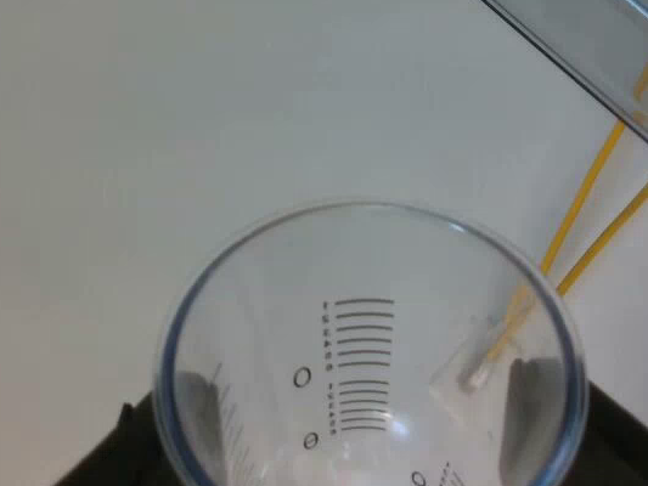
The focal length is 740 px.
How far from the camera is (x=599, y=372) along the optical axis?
2.962 ft

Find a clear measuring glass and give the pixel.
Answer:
[367, 368]

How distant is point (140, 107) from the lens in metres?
0.928

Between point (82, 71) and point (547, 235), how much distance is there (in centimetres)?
62.3

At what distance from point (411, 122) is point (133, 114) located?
0.357 meters

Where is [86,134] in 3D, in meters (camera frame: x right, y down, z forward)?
(-0.286, -0.131, 0.907)

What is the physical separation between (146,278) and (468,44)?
1.739ft

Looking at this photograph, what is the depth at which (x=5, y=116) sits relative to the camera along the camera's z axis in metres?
0.906

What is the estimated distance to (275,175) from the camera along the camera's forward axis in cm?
93.8

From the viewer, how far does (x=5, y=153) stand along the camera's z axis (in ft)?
2.912

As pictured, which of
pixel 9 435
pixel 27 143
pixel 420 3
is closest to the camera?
pixel 9 435

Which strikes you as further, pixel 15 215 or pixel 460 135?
pixel 460 135

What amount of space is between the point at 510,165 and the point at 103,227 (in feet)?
1.702

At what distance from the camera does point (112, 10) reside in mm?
976

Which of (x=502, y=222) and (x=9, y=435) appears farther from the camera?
(x=502, y=222)

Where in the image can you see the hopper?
[599, 40]

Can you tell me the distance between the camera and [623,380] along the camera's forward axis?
0.897 meters

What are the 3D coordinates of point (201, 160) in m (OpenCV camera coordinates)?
(-0.151, -0.101, 0.915)

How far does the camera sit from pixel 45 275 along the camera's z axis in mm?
839
